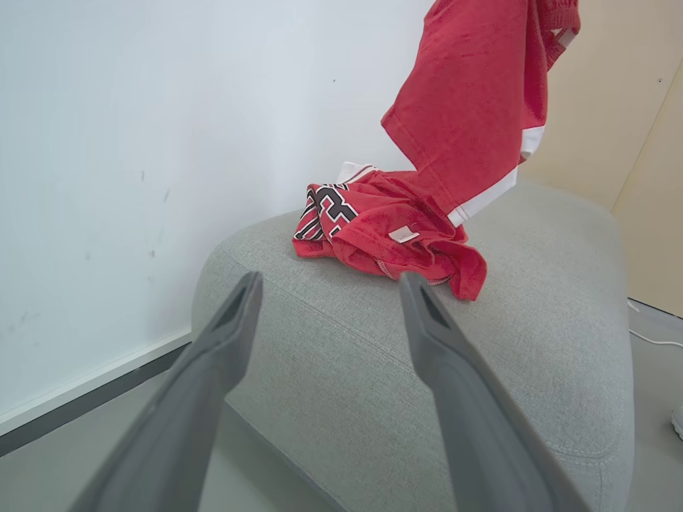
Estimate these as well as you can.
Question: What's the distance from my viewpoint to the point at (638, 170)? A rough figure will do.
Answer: 117 cm

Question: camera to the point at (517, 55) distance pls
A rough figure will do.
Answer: 32 cm

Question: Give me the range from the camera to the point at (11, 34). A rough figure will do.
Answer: 33 cm

